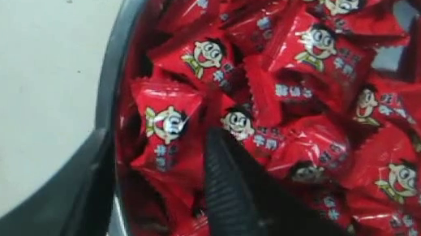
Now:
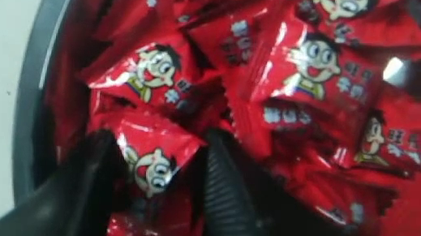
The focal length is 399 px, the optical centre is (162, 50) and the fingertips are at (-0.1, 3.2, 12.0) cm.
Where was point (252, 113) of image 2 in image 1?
[269, 80]
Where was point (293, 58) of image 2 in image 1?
[302, 40]
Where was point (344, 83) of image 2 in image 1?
[339, 62]
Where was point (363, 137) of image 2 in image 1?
[356, 104]
